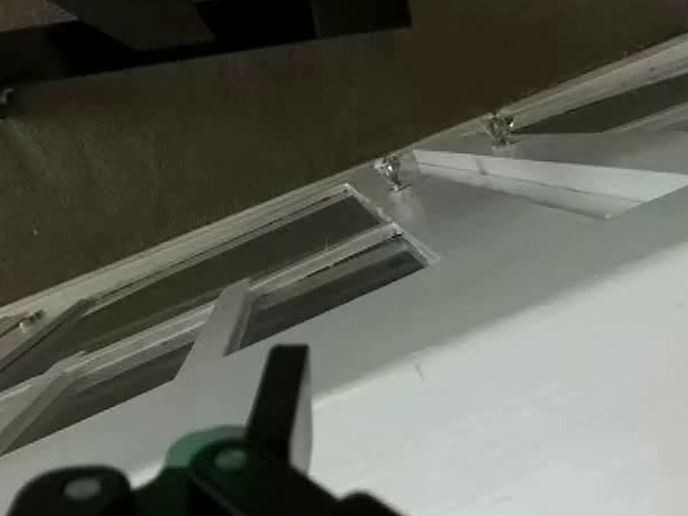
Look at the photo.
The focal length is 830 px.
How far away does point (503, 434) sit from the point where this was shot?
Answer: 21.9 cm
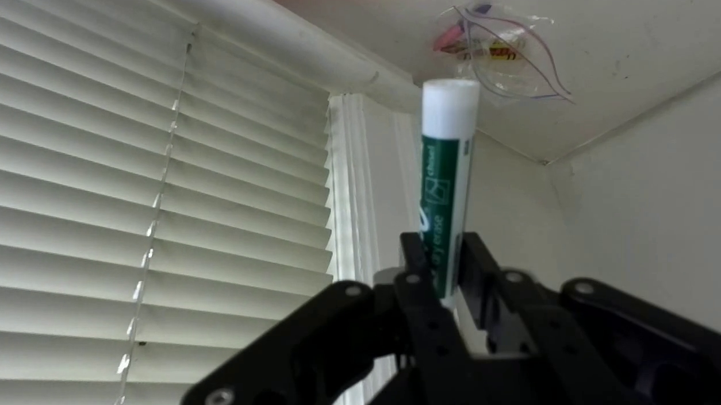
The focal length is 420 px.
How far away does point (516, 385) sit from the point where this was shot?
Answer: 8.7 cm
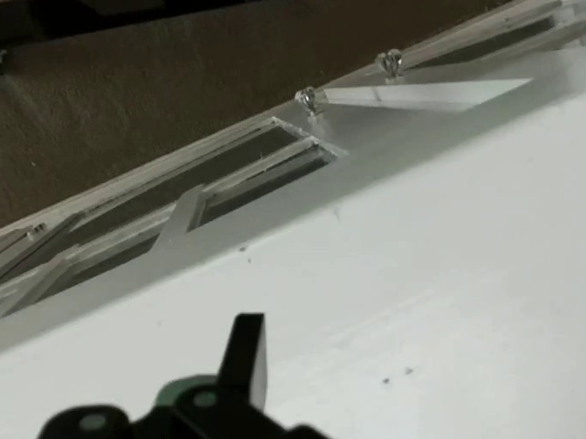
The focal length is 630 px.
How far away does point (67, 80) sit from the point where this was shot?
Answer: 125.8 cm
